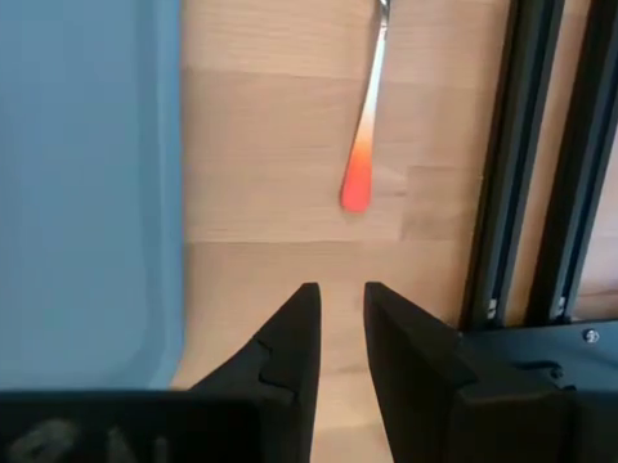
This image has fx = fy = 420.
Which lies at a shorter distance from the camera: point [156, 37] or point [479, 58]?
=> I'd say point [156, 37].
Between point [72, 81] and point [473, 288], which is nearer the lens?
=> Point [72, 81], it seems.
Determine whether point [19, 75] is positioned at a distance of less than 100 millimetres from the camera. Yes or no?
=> no
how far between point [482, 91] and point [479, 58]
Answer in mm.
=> ~19 millimetres
